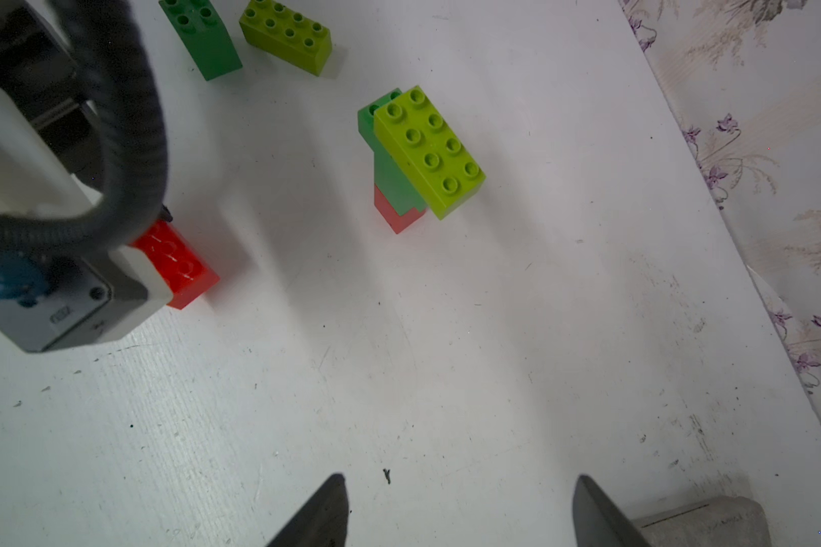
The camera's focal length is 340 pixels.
Sorting items by how far they are from the camera, closest first, does the part-built spoon @ <425, 153> come after the grey block @ <708, 546>? No
If the part-built spoon @ <425, 153> and the lime brick @ <285, 33> were accidentally swapped, on which side of the part-built spoon @ <425, 153> would the lime brick @ <285, 33> then be, right or left? Right
Suppose the part-built spoon @ <425, 153> and the loose dark green brick @ <202, 38> swapped positions. From the camera's view, which side of the loose dark green brick @ <202, 38> would the part-built spoon @ <425, 153> sit on, left or right? Left
With y measured upward from the image's bottom edge, which of the grey block @ <708, 546> or the loose dark green brick @ <202, 38> comes first when sorting by y ascending? The grey block
Seen by the camera, which item is not farther left, the grey block @ <708, 546> or the lime brick @ <285, 33>? The grey block
Sweeping right in the camera image, does the gripper travel away from or toward the loose dark green brick @ <202, 38>? Away from
